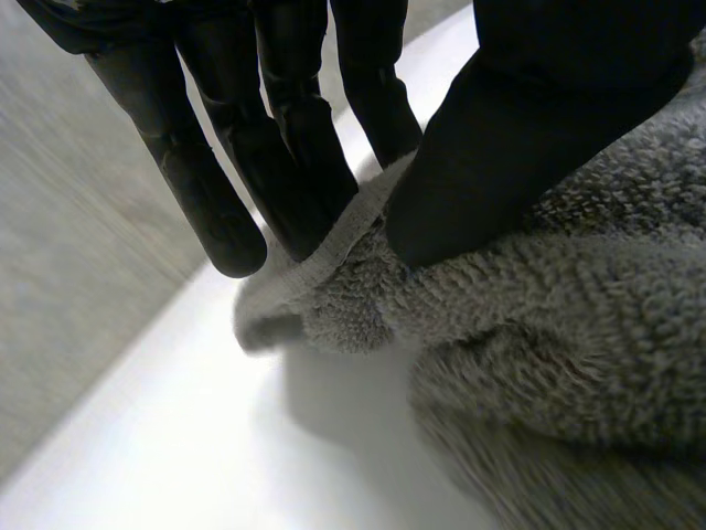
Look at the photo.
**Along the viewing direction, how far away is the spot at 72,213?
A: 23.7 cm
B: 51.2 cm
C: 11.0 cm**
B

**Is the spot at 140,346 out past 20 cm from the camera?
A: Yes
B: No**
A

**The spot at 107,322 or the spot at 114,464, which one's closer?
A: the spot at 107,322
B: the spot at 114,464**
B

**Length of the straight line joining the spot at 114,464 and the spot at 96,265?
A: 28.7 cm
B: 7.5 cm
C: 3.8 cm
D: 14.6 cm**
A

